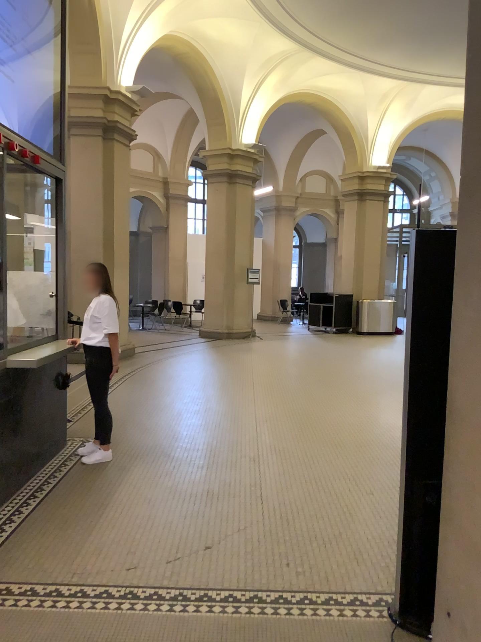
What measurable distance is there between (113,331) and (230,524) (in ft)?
6.01

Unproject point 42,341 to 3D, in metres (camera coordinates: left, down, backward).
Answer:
(1.69, 0.19, -4.54)

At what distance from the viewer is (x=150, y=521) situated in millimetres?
3428

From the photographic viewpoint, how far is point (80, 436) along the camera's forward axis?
4.84 meters

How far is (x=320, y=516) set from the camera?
357 centimetres

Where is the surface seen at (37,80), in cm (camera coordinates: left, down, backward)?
(153, -179, -399)

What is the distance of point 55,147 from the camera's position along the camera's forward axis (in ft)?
14.7

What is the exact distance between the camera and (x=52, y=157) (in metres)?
4.43

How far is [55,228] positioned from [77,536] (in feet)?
8.51

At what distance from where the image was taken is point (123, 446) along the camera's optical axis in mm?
4781

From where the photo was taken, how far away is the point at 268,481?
412 centimetres

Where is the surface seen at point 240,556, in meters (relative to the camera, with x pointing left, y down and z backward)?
(0.01, 1.35, -3.04)

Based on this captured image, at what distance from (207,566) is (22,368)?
190 centimetres

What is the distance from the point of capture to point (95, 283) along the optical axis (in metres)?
4.36

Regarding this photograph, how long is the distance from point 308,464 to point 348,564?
1.51 metres

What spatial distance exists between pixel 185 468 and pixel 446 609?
2.80 m

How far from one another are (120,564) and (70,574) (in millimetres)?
264

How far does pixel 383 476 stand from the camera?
429 centimetres
